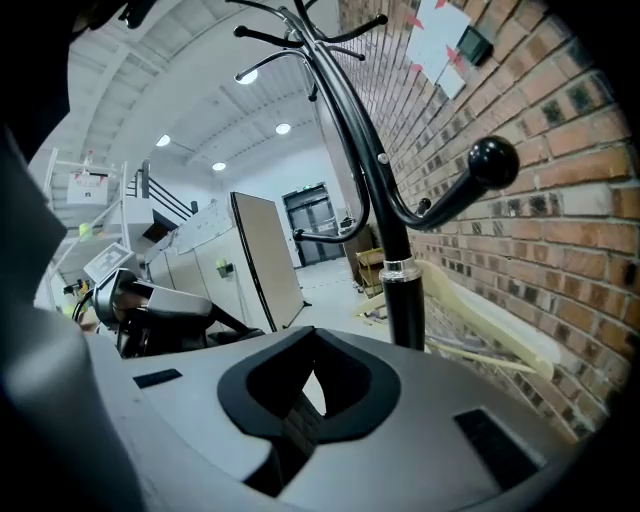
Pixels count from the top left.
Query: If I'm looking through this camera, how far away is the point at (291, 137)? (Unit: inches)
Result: 197.9 inches
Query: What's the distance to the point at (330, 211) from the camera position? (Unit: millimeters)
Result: 5523 millimeters
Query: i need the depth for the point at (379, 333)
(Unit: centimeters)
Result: 133.4 centimeters
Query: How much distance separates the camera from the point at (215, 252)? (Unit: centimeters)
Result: 157.9 centimeters
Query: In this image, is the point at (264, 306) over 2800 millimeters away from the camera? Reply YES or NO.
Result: NO
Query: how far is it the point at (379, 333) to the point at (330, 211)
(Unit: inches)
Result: 189.7 inches
